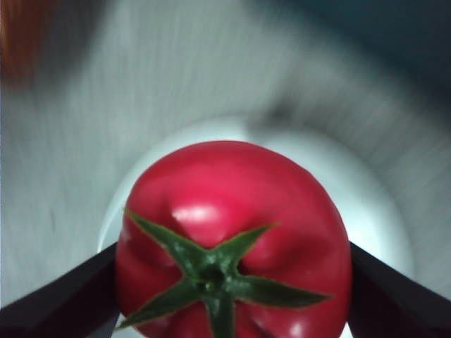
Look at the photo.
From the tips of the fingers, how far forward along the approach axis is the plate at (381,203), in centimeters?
6.1 centimeters or so.

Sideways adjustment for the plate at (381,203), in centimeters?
Best guess: 8.7 centimeters to the right.

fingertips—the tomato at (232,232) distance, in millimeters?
About 51 millimeters from the tomato at (232,232).

